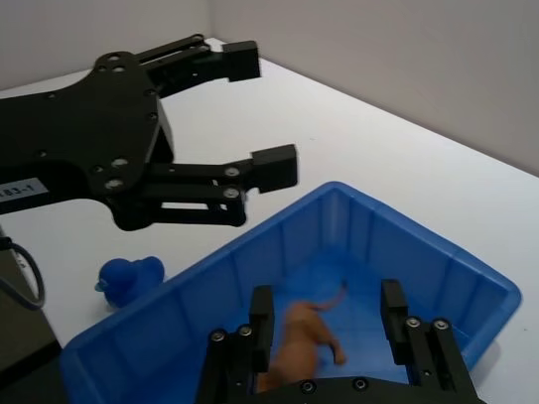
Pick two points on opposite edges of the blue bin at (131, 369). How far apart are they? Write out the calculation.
True span: about 27.2 cm
Opposite edges: (63, 350), (477, 258)
Span in pixels = sqrt((477 - 63)^2 + (350 - 258)^2) = 424 px
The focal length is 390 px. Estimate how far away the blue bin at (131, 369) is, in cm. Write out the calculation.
Depth = focal length * true span / span in pixels = 390 * 27.2 / 424 = 25.0 cm
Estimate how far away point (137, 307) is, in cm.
24.9
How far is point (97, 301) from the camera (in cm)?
34.4
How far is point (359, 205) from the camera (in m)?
0.332
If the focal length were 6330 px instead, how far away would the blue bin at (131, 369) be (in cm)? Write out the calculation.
Depth = focal length * true span / span in pixels = 6330 * 27.2 / 424 = 406.1 cm
